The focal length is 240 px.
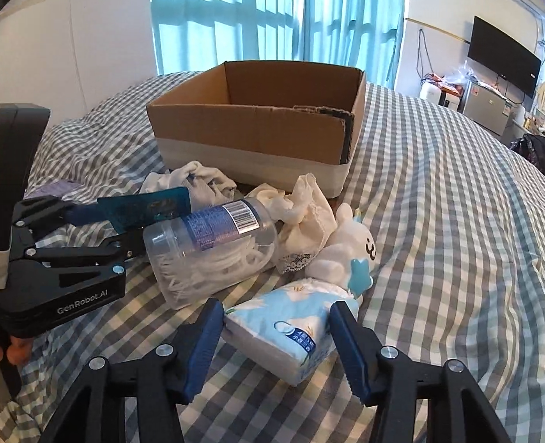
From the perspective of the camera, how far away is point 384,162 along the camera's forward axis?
0.974ft

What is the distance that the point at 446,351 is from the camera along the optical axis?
11.8cm

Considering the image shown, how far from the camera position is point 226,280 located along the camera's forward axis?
159 millimetres

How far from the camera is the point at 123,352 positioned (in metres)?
0.123

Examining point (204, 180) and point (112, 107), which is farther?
point (112, 107)

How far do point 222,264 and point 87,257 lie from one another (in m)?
0.089

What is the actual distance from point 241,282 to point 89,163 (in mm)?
370

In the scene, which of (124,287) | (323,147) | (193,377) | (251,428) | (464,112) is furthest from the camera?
(464,112)

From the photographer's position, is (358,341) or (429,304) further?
(429,304)

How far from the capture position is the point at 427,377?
55mm

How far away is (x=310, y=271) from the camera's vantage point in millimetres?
163

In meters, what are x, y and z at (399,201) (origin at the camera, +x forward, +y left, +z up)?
(0.239, -0.139, 0.024)

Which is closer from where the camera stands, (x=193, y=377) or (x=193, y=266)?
(x=193, y=377)

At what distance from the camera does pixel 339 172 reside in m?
0.211

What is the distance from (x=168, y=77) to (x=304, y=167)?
0.756m

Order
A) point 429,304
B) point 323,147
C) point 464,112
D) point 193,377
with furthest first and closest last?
point 464,112
point 323,147
point 429,304
point 193,377

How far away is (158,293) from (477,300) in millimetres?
267

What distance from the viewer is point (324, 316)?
11.0 centimetres

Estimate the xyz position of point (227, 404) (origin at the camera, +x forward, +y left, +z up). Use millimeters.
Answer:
(104, 26, -101)

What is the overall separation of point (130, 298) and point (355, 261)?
0.172 meters

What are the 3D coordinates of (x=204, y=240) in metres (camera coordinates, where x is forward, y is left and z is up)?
(0.147, 0.043, -0.011)

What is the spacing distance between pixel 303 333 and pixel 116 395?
82 mm

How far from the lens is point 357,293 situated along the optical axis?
0.150 metres
